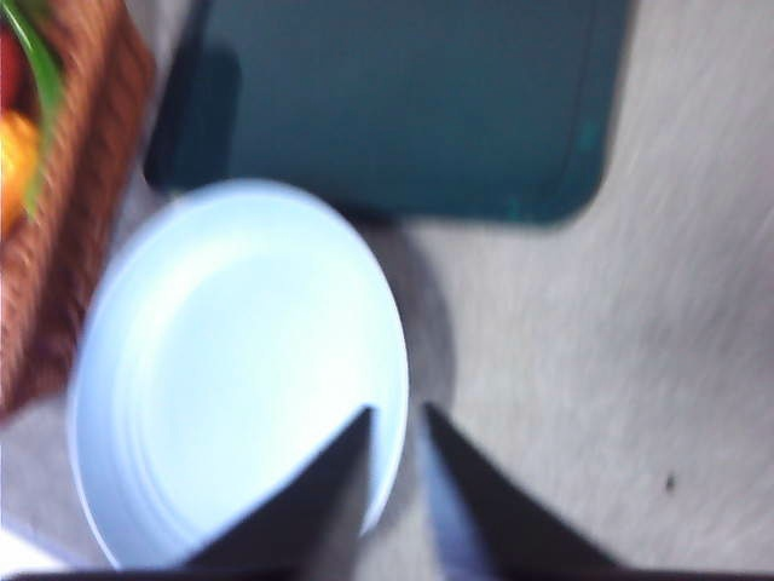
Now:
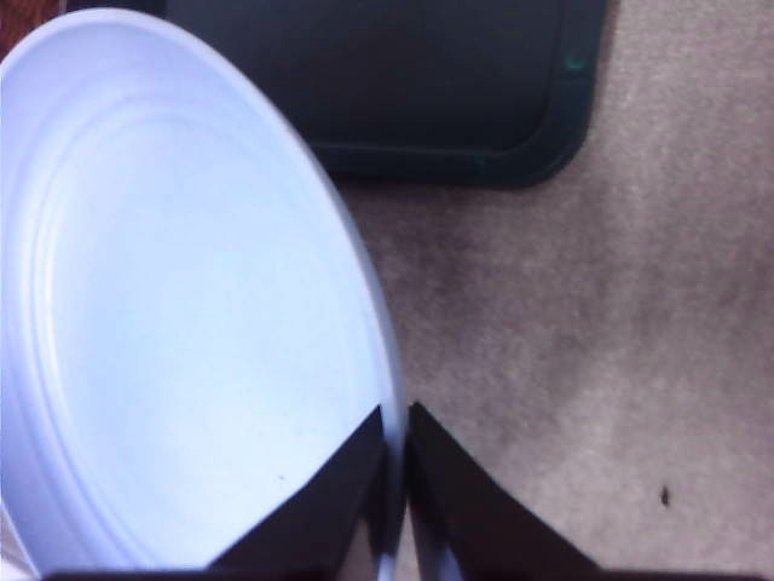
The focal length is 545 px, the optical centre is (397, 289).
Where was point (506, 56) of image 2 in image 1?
[536, 127]
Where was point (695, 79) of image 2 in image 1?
[687, 148]
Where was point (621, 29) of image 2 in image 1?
[628, 110]
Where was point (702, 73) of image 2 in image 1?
[692, 143]
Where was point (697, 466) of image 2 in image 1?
[696, 457]
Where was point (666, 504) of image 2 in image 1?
[671, 491]
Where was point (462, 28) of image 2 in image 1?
[501, 105]
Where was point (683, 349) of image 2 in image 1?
[683, 358]
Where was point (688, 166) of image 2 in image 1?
[683, 213]
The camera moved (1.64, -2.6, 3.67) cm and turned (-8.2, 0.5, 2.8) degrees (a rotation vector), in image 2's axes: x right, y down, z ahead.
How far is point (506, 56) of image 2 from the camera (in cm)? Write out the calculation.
Match in image 1: (536, 127)
Lens distortion: small
Corrected for the turn = (536, 127) rotated by (8.2, -0.5, -2.8) degrees = (528, 31)
Parallax in y = 31 − 56 = -25 px
Pixels from centre = 31 − 289 = -258 px
Depth = (focal length × move down − pixels from centre × move ahead) / parallax = (545 × (-2.6) − (-258) × 3.67) / (-25) = (-1417 − (-946.86)) / (-25) = -470.14 / (-25) = 18.8 cm
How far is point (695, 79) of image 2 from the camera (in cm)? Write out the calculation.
Match in image 1: (687, 148)
Lens distortion: small
Corrected for the turn = (687, 148) rotated by (8.2, -0.5, -2.8) degrees = (686, 47)
Parallax in y = 47 − 79 = -32 px
Pixels from centre = 47 − 289 = -242 px
Depth = (focal length × move down − pixels from centre × move ahead) / parallax = (545 × (-2.6) − (-242) × 3.67) / (-32) = (-1417 − (-888.14)) / (-32) = -528.86 / (-32) = 16.5 cm
